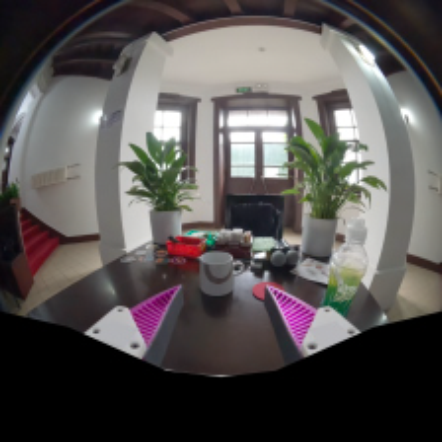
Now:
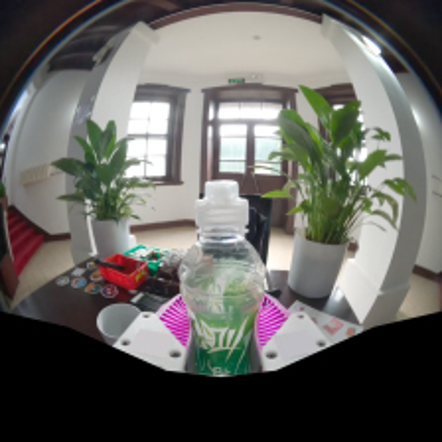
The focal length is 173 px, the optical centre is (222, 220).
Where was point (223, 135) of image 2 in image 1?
[233, 141]
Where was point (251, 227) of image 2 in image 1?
[270, 219]
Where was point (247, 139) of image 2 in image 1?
[256, 145]
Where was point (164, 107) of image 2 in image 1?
[176, 115]
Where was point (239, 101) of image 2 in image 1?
[247, 109]
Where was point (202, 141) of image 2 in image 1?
[214, 147]
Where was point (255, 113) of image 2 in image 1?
[262, 120]
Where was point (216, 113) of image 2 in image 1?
[225, 121]
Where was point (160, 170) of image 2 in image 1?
hidden
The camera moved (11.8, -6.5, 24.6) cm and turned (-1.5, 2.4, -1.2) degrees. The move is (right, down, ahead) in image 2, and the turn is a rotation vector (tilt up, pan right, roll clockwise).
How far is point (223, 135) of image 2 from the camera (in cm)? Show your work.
Match in image 1: (233, 141)
Lens distortion: too large to triangulate
Depth ≈ 334.1 cm
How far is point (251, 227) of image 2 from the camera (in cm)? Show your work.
Match in image 1: (270, 219)
Lens distortion: small
Corrected for the turn = (270, 219) rotated by (1.5, -2.4, 1.2) degrees = (262, 215)
Shift in y = 215 − 227 = -12 px
Pixels from centre = 215 − 220 = -5 px
Depth = (focal length × move down − pixels from centre × move ahead) ÷ shift = (173 × (-6.5) − (-5) × 24.6) ÷ (-12) = (-1124.5 − (-123)) ÷ (-12) = -1001.5 ÷ (-12) = 83.5 cm
